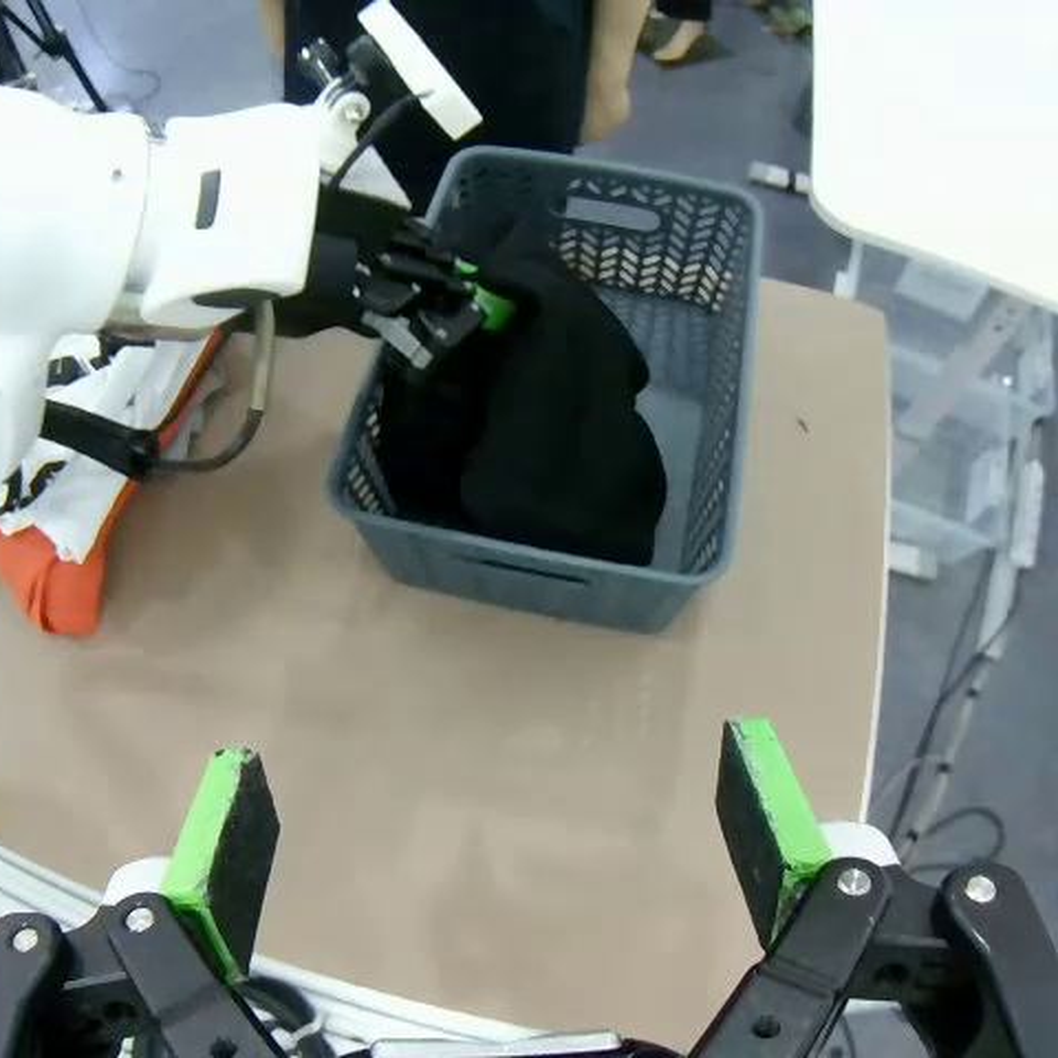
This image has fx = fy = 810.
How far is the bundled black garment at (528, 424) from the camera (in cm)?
44.5
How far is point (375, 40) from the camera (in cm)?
25.9
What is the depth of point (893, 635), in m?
1.46
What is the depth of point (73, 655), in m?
0.52
